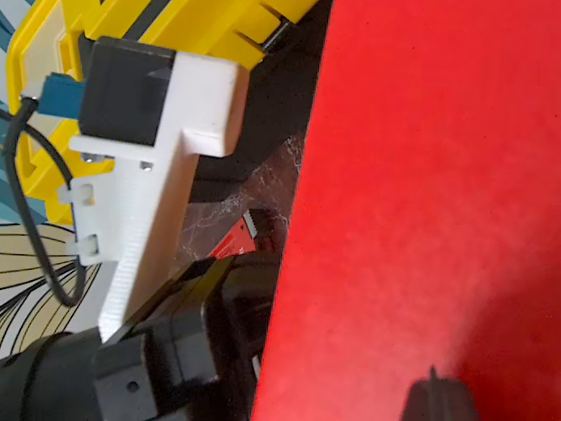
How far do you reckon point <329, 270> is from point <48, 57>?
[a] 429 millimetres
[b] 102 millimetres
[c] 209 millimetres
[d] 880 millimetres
a
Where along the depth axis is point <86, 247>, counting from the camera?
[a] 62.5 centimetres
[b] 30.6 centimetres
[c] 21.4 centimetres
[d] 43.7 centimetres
c
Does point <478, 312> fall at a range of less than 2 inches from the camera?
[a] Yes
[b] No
b
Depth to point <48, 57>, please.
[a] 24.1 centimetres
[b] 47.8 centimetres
b
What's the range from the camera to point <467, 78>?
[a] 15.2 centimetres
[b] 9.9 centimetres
b
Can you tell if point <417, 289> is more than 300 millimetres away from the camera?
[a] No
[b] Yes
a
